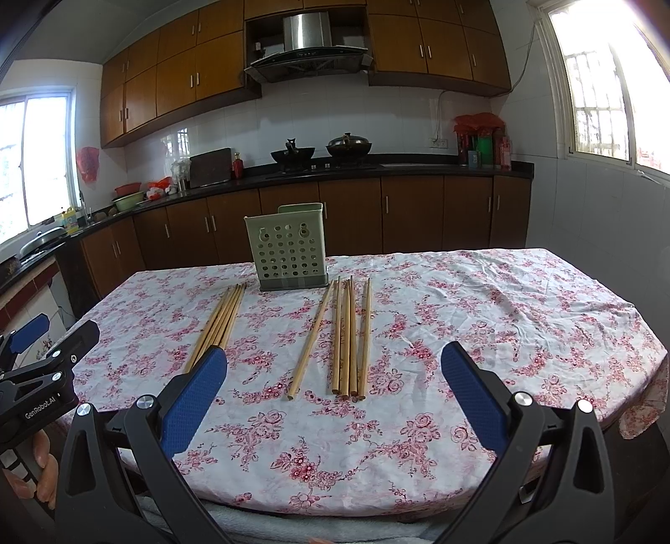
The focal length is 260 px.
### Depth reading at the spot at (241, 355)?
0.31 m

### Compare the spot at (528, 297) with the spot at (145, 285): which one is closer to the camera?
the spot at (528, 297)

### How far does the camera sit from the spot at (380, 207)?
1.54 m

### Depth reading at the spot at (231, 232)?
1.62 m

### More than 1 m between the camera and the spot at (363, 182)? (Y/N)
Y

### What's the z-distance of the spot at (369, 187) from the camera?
1.49 m

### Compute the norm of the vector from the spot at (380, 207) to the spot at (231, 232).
0.98 m

